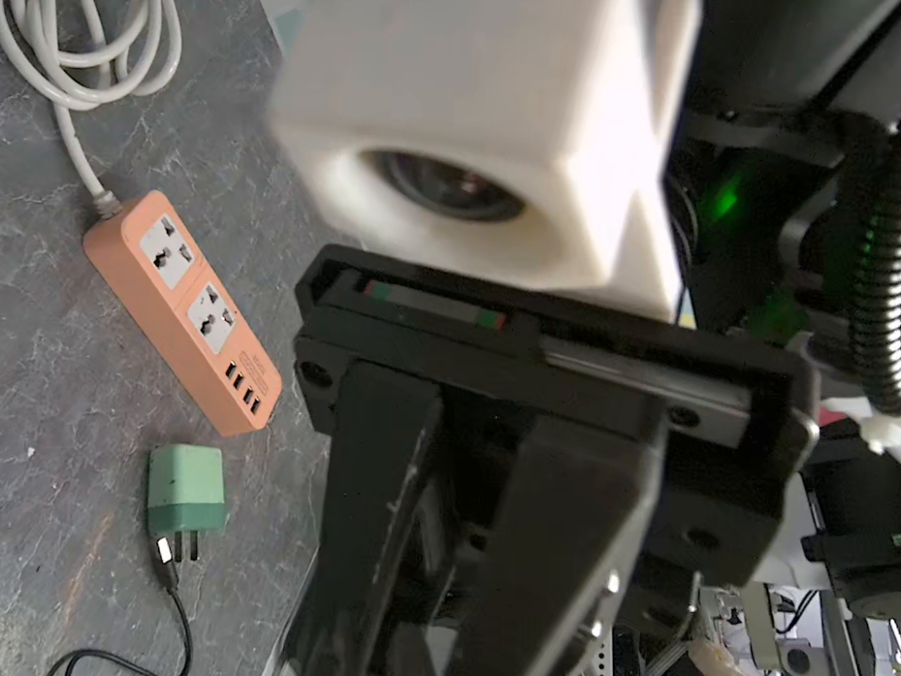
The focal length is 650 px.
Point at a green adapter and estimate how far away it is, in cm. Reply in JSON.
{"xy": [182, 467], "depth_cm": 37.6}
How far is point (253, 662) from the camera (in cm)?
43.1
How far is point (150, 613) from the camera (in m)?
0.367
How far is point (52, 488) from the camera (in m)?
0.328
